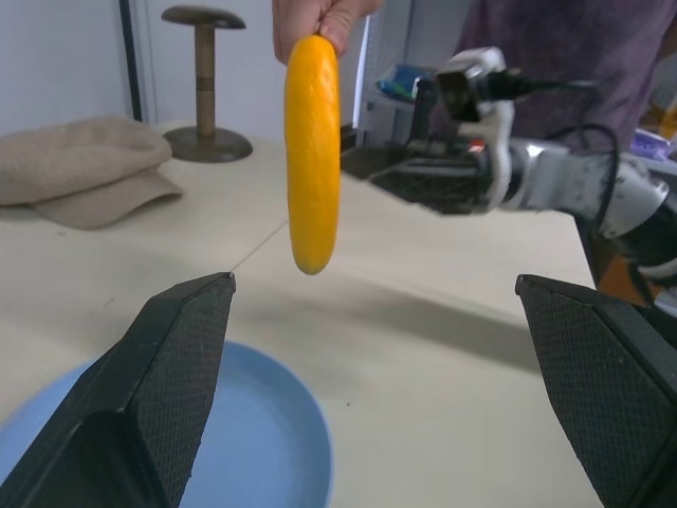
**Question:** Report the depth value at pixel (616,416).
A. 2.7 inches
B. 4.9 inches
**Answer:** A

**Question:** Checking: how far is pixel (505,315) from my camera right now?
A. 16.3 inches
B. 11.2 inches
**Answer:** A

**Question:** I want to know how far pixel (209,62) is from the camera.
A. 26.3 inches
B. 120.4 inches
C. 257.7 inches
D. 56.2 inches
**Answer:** A

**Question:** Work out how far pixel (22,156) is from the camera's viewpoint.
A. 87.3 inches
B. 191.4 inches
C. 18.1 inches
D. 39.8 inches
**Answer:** C

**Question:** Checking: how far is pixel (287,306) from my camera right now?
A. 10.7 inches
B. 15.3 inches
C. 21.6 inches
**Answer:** B

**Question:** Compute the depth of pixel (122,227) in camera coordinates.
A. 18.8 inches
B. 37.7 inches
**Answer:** A

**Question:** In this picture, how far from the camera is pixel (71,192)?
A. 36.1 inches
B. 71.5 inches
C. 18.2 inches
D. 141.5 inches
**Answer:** C

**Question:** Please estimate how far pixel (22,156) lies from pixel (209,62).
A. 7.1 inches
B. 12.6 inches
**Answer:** B

